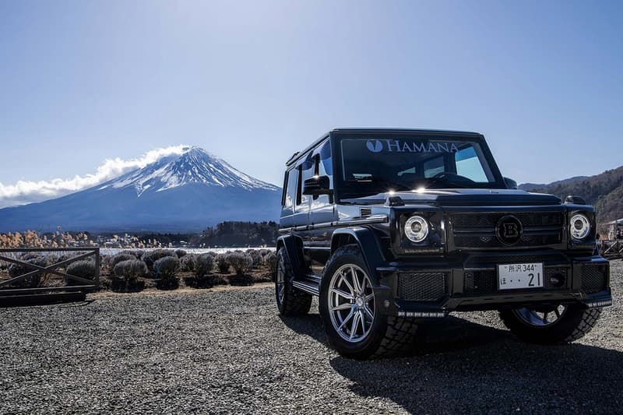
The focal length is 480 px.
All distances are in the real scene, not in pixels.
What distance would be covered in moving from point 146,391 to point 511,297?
8.74 ft

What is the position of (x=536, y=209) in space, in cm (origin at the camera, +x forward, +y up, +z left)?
(365, -1, -173)

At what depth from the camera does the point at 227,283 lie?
1265 cm

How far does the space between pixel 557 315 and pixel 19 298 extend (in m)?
8.70

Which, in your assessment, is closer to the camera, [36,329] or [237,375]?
[237,375]

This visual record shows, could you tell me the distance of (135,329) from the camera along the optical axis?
19.1 feet

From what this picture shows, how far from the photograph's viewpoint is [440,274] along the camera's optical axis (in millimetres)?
3326

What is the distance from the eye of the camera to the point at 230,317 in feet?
21.8

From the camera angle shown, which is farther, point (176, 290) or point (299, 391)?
point (176, 290)

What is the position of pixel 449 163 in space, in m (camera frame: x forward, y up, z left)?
(5.18, 0.48, -1.50)

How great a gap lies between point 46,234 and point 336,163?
21.4 metres

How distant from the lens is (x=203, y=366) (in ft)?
12.8

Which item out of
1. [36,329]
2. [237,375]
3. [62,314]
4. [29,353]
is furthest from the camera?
[62,314]

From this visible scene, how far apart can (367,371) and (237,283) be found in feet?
30.8

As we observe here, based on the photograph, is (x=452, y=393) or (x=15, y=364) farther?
(x=15, y=364)

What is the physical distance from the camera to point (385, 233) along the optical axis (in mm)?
3600

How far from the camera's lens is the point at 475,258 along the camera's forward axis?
3.41 meters

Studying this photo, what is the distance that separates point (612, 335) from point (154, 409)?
14.7 feet

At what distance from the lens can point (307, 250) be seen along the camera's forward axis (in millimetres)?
5609

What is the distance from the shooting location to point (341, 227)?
14.6 feet

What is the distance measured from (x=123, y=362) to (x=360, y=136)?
319 cm

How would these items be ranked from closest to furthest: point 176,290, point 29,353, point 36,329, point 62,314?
point 29,353 < point 36,329 < point 62,314 < point 176,290

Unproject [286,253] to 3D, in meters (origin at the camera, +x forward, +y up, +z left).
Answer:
(6.12, -0.59, 0.32)
